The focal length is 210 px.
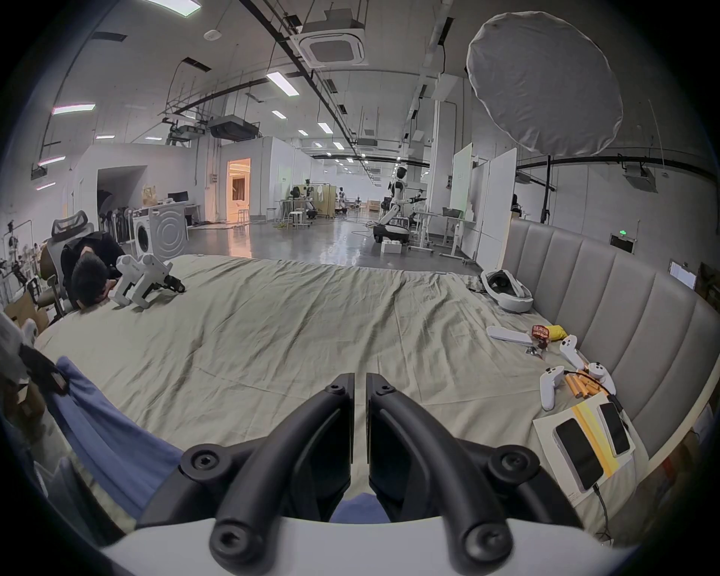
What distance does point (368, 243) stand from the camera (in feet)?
13.582

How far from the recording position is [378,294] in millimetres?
740

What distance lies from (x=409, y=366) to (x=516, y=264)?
79.8 centimetres

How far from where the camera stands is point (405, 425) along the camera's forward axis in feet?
0.200

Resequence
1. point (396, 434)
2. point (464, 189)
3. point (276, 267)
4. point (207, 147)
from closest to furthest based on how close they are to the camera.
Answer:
point (396, 434) < point (276, 267) < point (464, 189) < point (207, 147)

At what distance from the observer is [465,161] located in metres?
3.143

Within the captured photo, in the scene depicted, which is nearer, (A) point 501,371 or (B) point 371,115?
(A) point 501,371

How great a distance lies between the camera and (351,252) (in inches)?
138.01

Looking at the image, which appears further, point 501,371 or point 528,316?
point 528,316

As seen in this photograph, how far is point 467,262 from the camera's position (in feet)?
11.014

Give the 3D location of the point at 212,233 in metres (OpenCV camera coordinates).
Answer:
(-3.955, -1.490, 4.704)

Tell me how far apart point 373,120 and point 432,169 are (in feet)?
10.159

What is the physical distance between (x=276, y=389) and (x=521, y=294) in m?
0.827

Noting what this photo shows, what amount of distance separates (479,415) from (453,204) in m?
4.306

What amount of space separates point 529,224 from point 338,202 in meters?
6.515

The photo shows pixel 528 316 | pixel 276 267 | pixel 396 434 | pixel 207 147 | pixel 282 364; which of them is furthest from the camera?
pixel 207 147

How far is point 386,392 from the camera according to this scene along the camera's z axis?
80 millimetres

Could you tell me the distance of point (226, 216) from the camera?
608.2 cm

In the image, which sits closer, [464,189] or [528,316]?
[528,316]

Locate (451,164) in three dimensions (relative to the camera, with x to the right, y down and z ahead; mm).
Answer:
(2436, -3300, 4738)

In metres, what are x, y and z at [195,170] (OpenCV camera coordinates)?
(-5.441, -3.919, 4.930)

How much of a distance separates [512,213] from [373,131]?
730.8cm

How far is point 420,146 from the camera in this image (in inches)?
229.49
